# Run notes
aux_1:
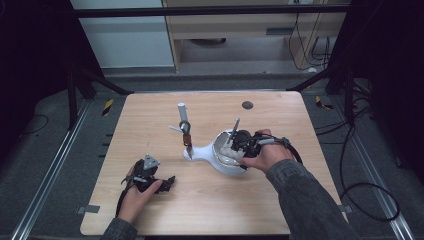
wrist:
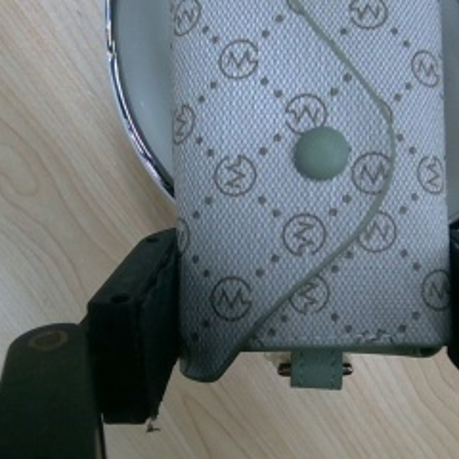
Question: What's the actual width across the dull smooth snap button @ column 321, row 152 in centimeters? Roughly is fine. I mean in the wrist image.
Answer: The span of the dull smooth snap button @ column 321, row 152 from edge to edge is 1 centimetre.

